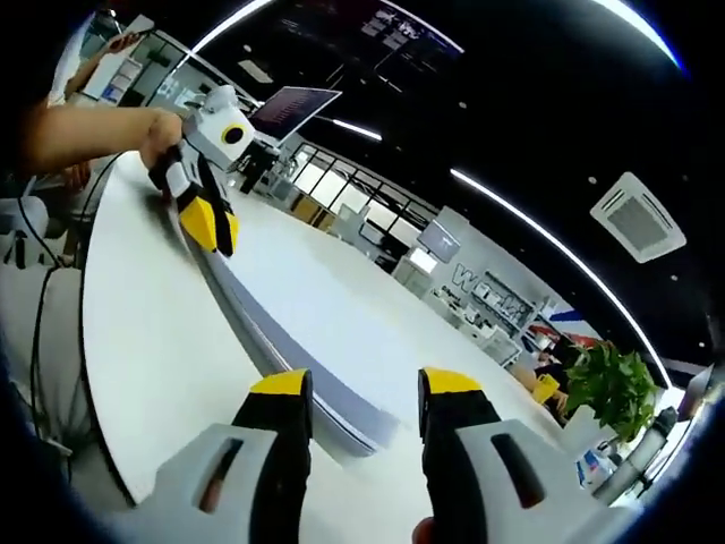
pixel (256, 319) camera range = 15.7 cm.
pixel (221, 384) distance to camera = 10.3 cm.
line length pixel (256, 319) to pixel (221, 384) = 6.0 cm.
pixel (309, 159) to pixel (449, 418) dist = 621.8 cm.
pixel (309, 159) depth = 544.3 cm.
